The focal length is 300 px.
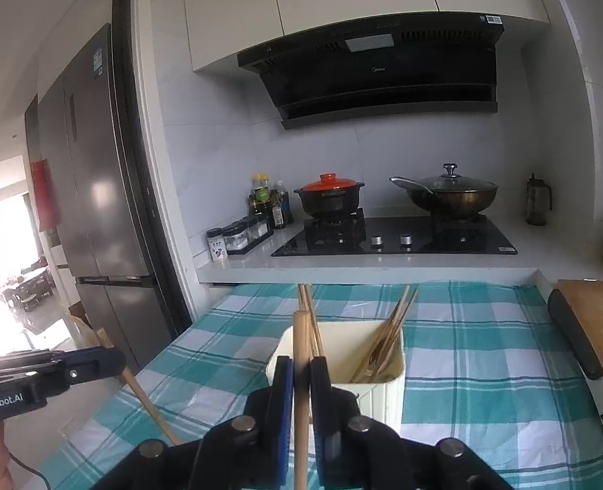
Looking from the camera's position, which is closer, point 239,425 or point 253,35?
point 239,425

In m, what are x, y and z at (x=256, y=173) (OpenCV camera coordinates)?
(-0.209, -0.334, 1.363)

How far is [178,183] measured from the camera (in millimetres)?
909

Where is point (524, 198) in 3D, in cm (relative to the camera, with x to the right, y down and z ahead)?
(91.8, -22.8, 98.7)

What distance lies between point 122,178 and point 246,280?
1.880 ft

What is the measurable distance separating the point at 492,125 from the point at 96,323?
216.8 cm

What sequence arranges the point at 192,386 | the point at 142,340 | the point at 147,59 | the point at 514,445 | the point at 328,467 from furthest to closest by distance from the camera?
the point at 142,340
the point at 147,59
the point at 192,386
the point at 514,445
the point at 328,467

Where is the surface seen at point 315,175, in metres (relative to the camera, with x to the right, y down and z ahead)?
(0.061, -0.312, 1.319)

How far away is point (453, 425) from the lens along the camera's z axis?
313 millimetres

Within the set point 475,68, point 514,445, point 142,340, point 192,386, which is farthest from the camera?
point 142,340

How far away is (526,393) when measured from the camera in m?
0.317

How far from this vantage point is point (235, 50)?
2.866 ft

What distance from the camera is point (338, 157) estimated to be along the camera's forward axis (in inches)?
49.56

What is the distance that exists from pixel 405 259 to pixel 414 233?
234 mm

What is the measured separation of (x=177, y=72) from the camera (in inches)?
34.77

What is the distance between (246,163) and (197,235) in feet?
1.532

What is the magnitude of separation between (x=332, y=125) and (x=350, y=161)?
18.0 cm

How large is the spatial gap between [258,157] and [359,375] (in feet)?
3.901

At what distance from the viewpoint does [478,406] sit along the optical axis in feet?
1.079

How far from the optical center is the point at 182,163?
92.8cm

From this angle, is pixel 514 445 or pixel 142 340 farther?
pixel 142 340

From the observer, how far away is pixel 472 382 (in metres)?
0.377

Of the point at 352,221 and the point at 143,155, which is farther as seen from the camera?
the point at 352,221
